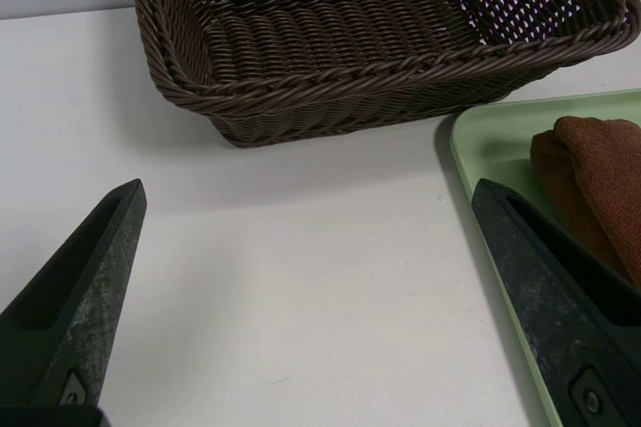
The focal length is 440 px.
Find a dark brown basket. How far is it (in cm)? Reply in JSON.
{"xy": [305, 49], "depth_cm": 36.3}
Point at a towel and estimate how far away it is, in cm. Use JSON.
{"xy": [631, 202], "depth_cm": 24.7}
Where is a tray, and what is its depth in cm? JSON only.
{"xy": [495, 128], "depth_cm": 33.9}
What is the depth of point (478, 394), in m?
0.259
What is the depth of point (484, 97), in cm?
32.5
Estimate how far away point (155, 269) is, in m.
0.294
